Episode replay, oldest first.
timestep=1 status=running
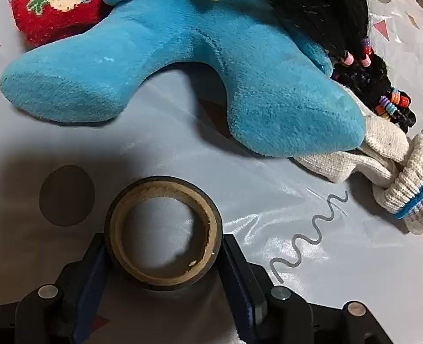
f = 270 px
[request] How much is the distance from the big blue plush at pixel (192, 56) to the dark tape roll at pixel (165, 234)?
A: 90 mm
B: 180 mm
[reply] A
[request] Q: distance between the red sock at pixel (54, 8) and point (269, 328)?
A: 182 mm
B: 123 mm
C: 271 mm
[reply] A
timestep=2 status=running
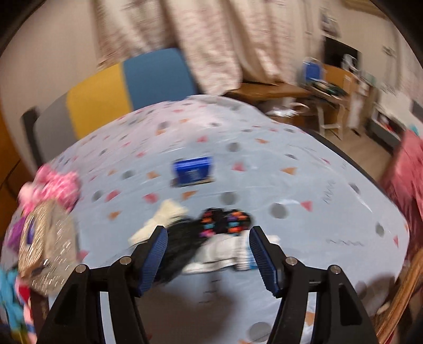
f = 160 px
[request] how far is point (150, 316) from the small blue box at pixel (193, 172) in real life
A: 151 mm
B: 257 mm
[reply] B
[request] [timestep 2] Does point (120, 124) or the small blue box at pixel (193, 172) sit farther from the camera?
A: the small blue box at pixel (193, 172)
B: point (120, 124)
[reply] B
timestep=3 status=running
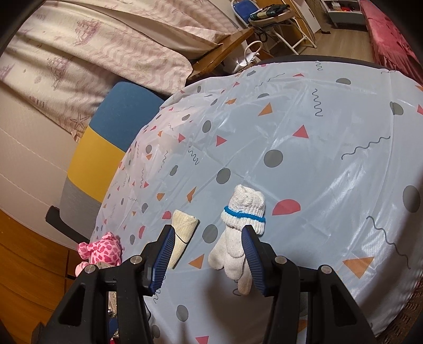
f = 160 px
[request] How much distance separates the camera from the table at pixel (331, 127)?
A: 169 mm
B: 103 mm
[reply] A
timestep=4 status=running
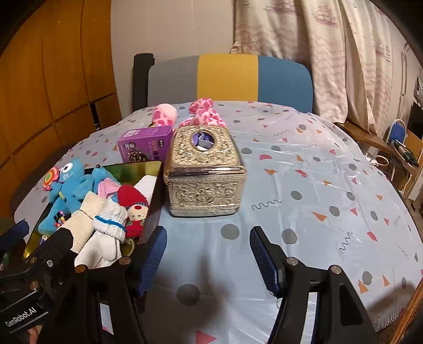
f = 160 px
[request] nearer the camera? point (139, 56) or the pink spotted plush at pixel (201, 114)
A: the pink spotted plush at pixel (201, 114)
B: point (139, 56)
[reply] A
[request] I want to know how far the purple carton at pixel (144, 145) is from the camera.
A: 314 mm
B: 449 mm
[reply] A
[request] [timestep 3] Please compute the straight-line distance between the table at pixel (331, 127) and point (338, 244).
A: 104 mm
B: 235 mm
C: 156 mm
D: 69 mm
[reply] C
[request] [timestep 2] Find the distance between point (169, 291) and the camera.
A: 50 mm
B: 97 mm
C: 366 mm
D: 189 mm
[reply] D
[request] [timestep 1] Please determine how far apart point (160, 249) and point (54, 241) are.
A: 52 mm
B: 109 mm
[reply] A
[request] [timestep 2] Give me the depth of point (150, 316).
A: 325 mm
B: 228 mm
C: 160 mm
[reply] C
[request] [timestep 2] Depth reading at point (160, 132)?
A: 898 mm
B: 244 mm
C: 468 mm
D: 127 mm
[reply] C
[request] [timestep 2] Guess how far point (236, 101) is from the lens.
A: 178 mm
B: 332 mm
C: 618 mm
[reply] C
